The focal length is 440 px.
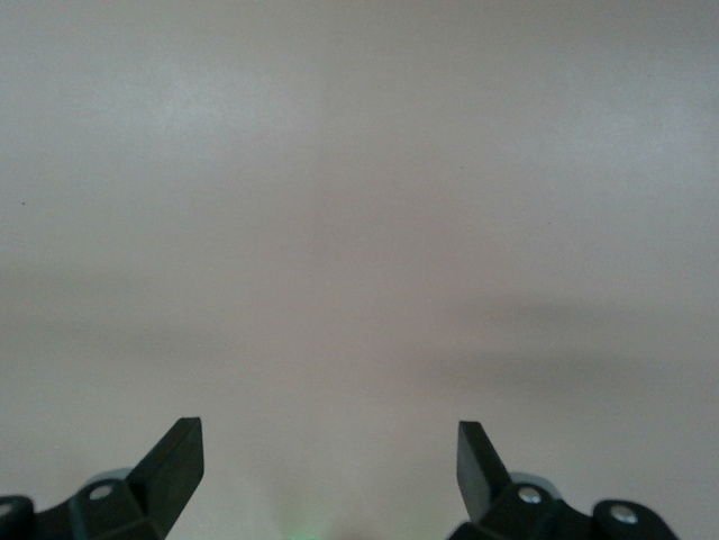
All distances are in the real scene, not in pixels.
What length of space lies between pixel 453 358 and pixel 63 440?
57.1 cm

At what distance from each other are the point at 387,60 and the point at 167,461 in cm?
49.8

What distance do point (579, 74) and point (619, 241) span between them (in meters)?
0.21

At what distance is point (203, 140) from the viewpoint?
0.54m

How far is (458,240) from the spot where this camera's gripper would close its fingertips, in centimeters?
41.6

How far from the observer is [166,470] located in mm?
121

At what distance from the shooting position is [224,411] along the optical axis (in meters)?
0.60

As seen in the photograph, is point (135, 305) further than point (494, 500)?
Yes

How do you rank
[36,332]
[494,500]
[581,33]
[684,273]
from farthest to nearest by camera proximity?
[36,332]
[684,273]
[581,33]
[494,500]

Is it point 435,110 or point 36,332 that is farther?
point 36,332

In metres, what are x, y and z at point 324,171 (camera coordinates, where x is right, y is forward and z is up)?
(-0.047, 0.537, 0.123)

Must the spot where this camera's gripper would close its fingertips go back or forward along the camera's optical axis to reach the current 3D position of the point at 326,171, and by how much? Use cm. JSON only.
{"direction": "forward", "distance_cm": 37.3}

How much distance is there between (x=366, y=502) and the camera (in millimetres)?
622

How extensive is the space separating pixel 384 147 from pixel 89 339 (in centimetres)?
47.4

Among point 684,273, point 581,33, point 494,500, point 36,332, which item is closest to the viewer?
point 494,500

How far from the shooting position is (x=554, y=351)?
56.7cm

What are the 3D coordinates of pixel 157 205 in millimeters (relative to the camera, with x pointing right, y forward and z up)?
(-261, 553, 85)

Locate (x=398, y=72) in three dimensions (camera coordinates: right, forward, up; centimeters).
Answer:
(4.2, 51.1, 23.5)

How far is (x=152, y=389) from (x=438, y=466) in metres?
0.41

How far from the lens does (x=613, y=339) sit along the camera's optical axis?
0.56m

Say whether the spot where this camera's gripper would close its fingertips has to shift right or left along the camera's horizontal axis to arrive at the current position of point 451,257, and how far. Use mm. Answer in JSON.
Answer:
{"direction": "right", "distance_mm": 123}

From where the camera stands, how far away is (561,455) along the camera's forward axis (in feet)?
1.95

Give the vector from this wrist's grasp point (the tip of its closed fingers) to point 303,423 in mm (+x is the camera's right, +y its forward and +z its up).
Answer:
(-70, 439, -151)

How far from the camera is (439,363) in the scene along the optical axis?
577 mm

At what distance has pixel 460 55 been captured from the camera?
1.655 feet

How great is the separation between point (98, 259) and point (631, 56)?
27.69 inches

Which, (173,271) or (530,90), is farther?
(173,271)
